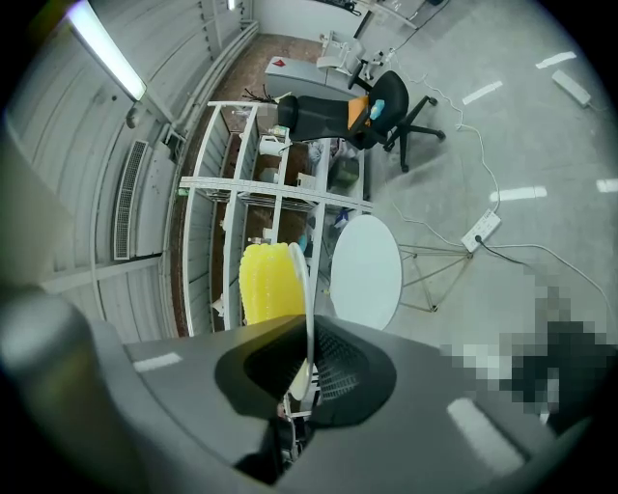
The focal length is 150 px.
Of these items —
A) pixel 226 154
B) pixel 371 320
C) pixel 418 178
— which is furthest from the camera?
pixel 226 154

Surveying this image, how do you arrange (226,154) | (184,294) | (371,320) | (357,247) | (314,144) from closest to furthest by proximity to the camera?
(371,320) < (357,247) < (184,294) < (314,144) < (226,154)

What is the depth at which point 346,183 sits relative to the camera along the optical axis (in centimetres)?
158.5

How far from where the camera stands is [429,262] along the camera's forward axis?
2.633 feet

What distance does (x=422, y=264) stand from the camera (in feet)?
2.80

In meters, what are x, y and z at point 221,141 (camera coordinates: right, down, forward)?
(-1.096, -1.271, 1.411)

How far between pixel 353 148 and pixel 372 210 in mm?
709

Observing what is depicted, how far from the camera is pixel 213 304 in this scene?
1402 mm

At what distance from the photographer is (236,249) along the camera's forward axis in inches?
60.58

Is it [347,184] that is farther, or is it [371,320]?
[347,184]

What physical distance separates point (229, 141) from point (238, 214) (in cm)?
116.1

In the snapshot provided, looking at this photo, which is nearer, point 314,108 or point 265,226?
point 314,108

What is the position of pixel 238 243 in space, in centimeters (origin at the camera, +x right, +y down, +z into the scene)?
(-85.0, -1.1, 160.3)

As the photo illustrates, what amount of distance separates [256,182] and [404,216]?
129.8cm

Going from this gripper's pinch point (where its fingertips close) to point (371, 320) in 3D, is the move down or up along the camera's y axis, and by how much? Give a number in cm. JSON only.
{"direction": "down", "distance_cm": 20.3}

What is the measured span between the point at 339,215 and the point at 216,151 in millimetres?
1678

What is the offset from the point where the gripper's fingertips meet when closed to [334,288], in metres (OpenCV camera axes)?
(0.132, 0.182, 0.643)

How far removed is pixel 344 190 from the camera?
1.73 m

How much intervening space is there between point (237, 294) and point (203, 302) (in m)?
0.45

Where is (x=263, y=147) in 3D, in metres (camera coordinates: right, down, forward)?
(-0.487, -0.996, 1.292)

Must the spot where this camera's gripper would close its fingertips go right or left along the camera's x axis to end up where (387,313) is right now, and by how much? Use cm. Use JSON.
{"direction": "right", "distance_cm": 22.5}

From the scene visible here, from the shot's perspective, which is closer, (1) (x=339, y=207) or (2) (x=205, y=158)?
(2) (x=205, y=158)

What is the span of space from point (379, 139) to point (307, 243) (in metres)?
1.06

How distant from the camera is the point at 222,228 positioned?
1.72 metres

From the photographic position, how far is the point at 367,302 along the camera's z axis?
48.0cm

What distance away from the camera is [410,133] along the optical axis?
928 millimetres

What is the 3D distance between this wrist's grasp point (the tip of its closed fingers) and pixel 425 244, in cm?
108.3
